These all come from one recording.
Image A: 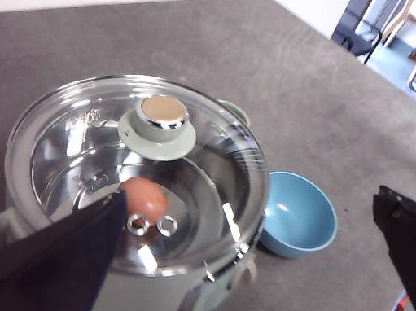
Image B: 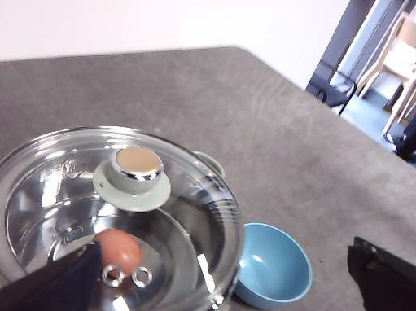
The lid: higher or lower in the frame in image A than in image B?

Higher.

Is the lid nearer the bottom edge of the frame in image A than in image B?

No.

